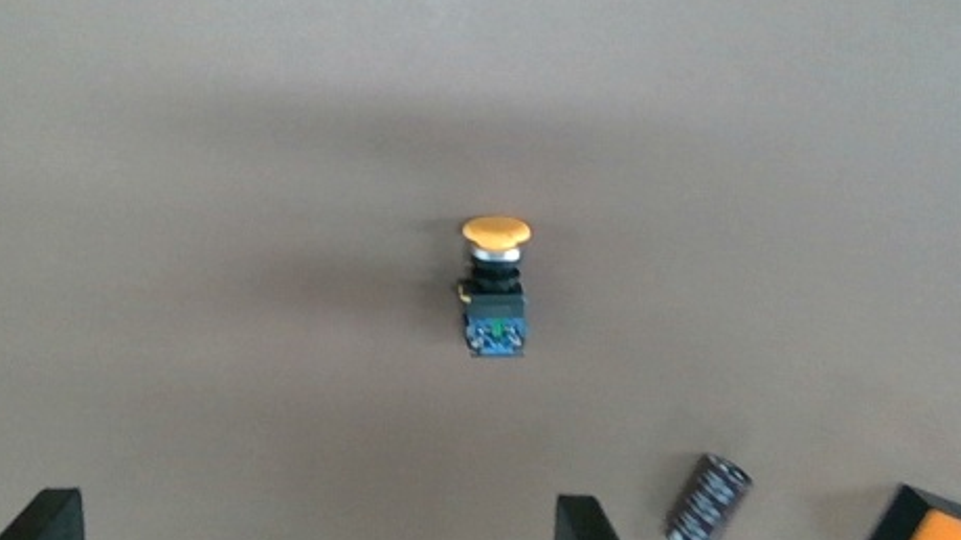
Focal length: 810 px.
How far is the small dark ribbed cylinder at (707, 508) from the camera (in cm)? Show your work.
True span ~ 3.2 cm
Edge pixels: (681, 493), (728, 520)
Apparent span = sqrt((728 - 681)**2 + (520 - 493)**2) = 54 px
Distance = focal length * true span / apparent span = 810 * 3.2 / 54 = 48.0 cm
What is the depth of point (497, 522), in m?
0.542
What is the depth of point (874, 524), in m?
0.534
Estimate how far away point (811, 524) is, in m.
0.535
